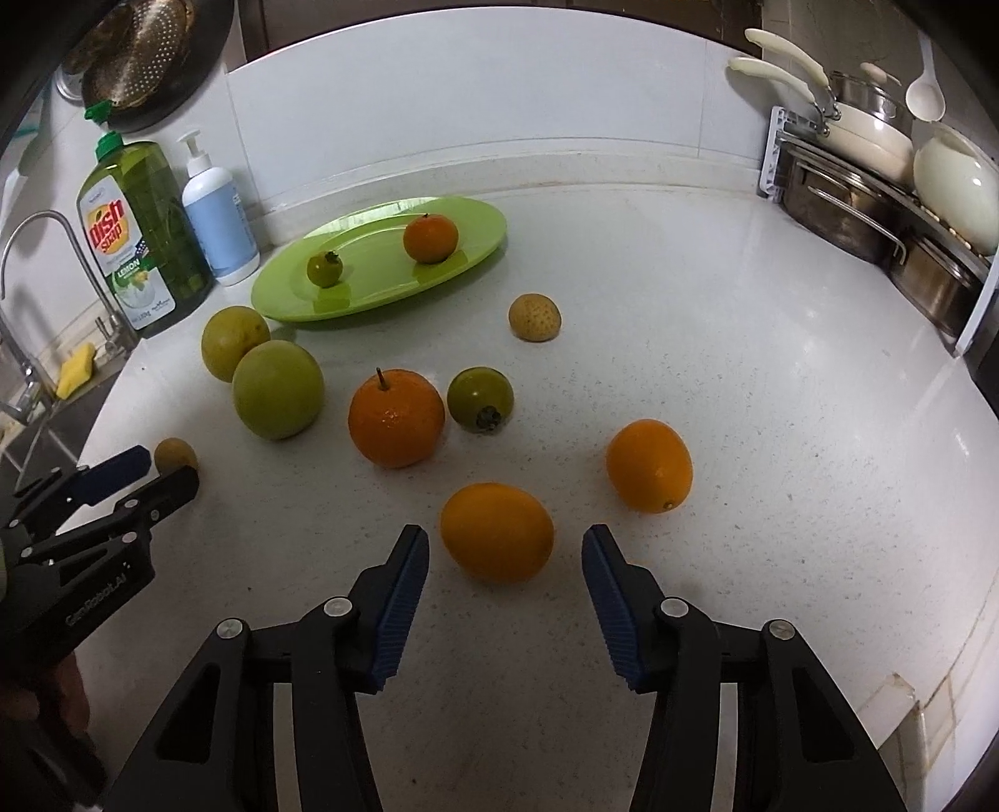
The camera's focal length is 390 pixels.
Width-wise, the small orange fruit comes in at 3.7 cm.
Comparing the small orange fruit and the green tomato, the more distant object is the green tomato.
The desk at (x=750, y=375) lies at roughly 18.6 cm from the camera.
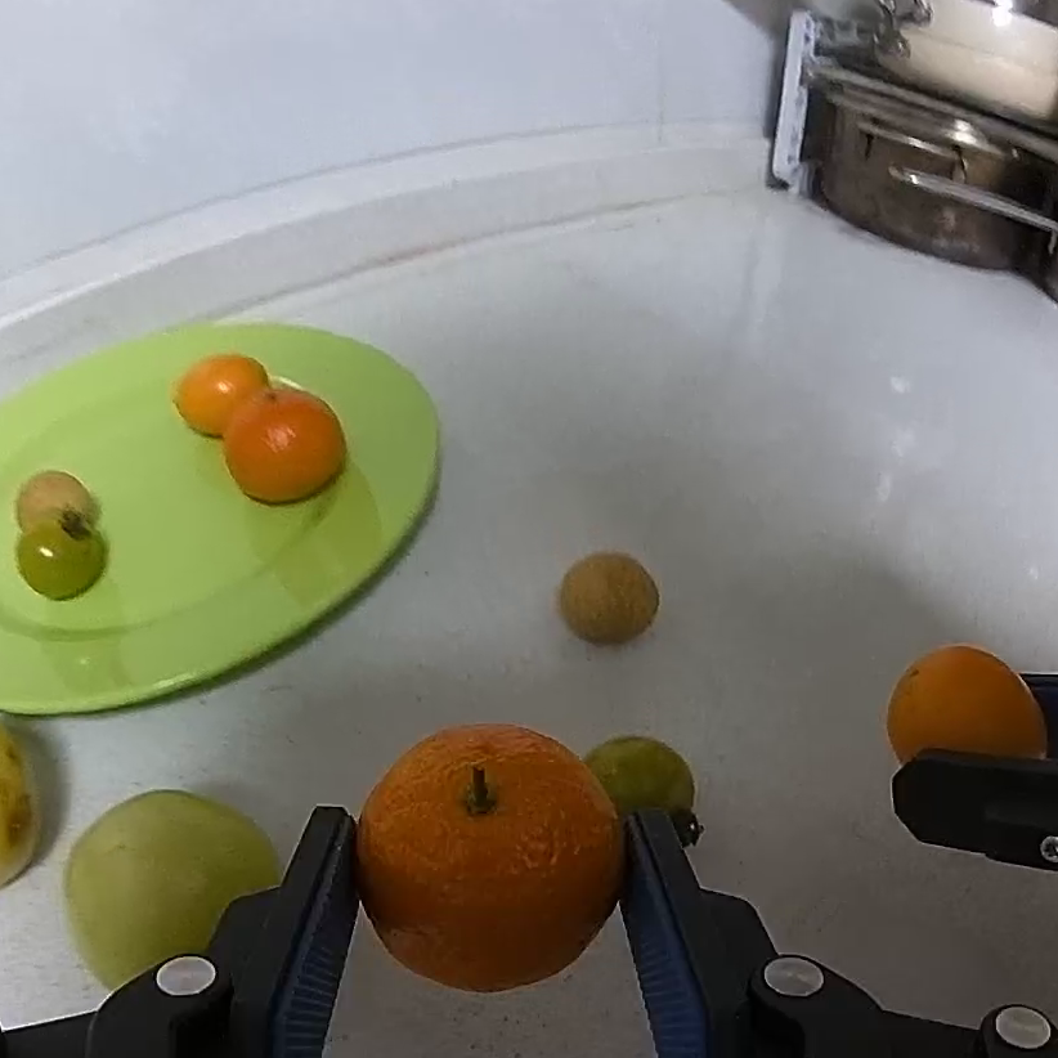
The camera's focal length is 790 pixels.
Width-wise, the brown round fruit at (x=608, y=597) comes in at 2.8 cm.
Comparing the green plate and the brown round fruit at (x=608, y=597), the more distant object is the green plate.
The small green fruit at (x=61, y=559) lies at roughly 22.4 cm from the camera.
